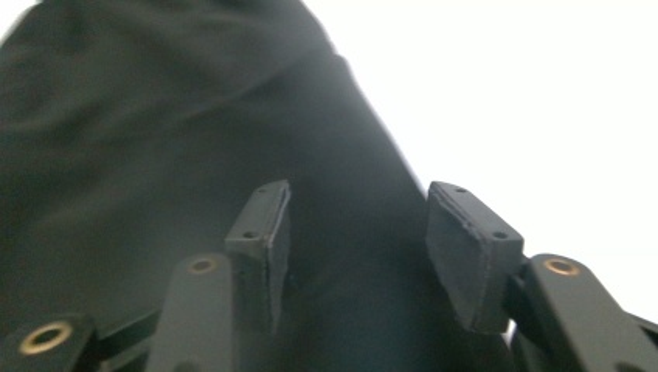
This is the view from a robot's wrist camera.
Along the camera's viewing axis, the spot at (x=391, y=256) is 4.6 inches out.
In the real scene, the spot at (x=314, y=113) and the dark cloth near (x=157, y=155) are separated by 3.1 inches, point to point.
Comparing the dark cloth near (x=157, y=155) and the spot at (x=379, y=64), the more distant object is the spot at (x=379, y=64).
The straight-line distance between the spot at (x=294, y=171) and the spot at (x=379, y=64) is 3.5 inches.
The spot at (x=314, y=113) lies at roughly 6.5 inches from the camera.
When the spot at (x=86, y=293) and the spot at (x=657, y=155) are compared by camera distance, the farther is the spot at (x=657, y=155).
